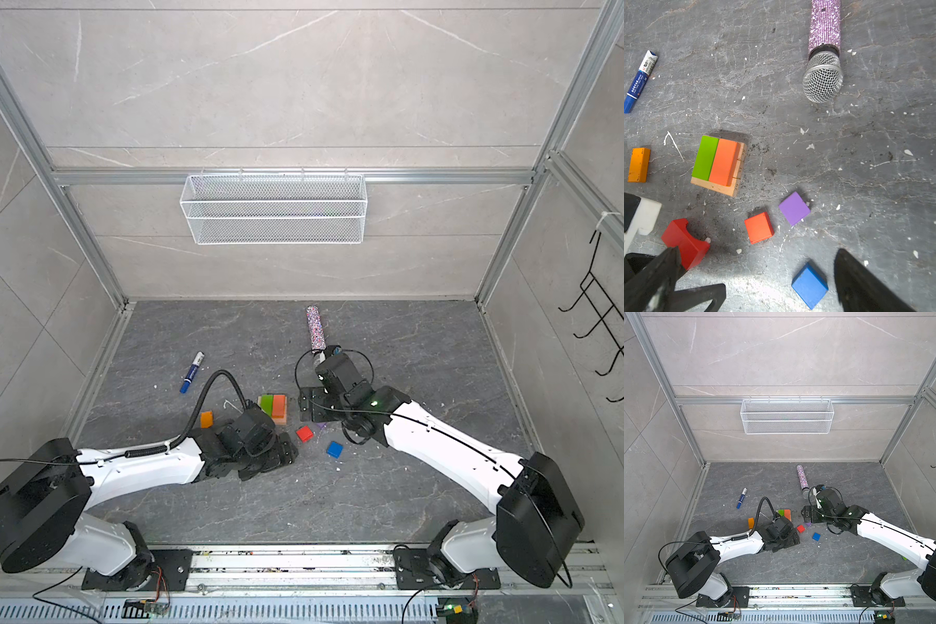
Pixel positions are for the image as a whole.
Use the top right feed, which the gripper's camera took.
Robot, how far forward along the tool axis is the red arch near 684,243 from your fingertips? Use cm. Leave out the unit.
10.2

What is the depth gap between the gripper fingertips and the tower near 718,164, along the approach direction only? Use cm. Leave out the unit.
15.6

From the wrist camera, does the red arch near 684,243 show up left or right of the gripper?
left

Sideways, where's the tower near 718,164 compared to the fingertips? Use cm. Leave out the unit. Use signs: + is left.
+5.1

